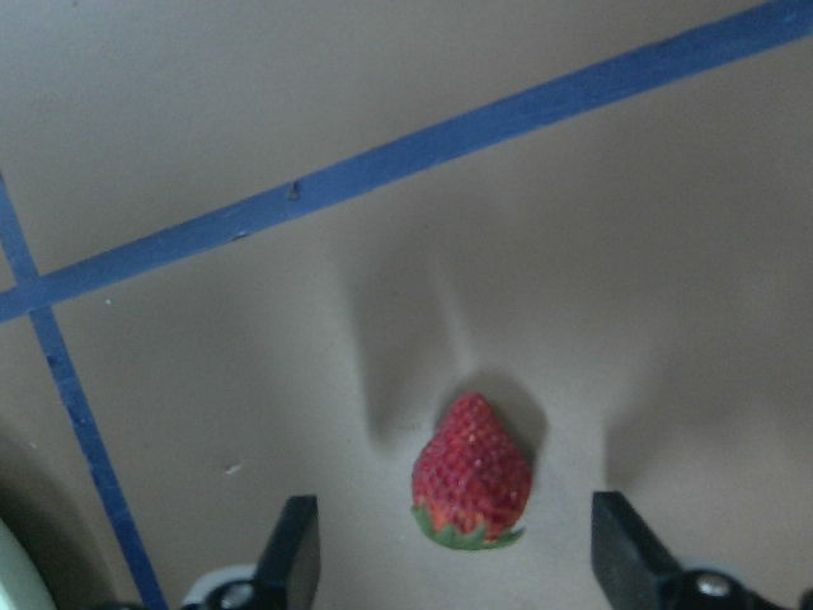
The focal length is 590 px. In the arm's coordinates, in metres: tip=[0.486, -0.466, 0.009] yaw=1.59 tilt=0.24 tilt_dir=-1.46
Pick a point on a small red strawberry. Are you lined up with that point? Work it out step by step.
Small red strawberry: pixel (470, 473)
Where the gripper would land: (453, 519)
Error right in the image ≈ 0.006 m
Error up in the image ≈ 0.017 m
Image right, in the arm's axes = (cos(yaw), sin(yaw)) = (cos(1.59), sin(1.59)) = (-0.019, 1.000)
Image up, in the arm's axes = (-sin(yaw), cos(yaw)) = (-1.000, -0.019)
Move = error right * image right + error up * image up = 0.006 * (-0.019, 1.000) + 0.017 * (-1.000, -0.019) = (-0.017, 0.006) m
Target = tip + move = (0.486, -0.466) + (-0.017, 0.006) = (0.469, -0.460) m
Length of the move = sqrt((-0.017)^2 + 0.006^2) = 0.018 m
Lined up (within 0.02 m)? 0.018 < 0.02, so yes
